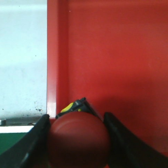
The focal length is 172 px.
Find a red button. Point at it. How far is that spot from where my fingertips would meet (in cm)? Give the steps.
Where the fingertips would meet: at (80, 127), depth ≈ 11.7 cm
Red button: at (79, 141), depth ≈ 8.7 cm
Forward = object depth − fingertip depth = 8.7 − 11.7 = -3.0 cm
Right of the fingertips ≈ -0.1 cm
Down from the fingertips ≈ -0.1 cm
Total distance = √(forward² + right² + down²) = √((-3.0)² + (-0.1)² + (-0.1)²) = 3.0 cm
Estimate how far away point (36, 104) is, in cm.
22.7
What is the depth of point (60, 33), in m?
0.215
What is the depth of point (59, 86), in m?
0.203
